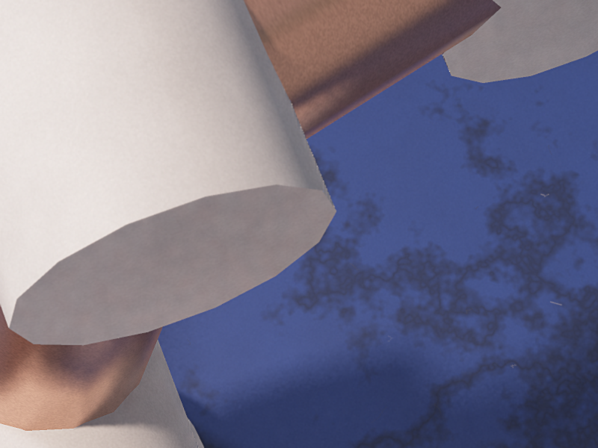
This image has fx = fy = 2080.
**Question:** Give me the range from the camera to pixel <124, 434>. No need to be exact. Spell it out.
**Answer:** Five hundred sixty-two millimetres

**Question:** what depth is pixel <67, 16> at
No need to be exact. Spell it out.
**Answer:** Four hundred fifteen millimetres

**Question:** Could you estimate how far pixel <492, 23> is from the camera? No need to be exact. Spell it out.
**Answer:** Five hundred ten millimetres

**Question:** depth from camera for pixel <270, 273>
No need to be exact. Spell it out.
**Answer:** Four hundred sixty-one millimetres

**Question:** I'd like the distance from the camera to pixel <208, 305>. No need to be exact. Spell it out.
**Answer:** Four hundred sixty-six millimetres

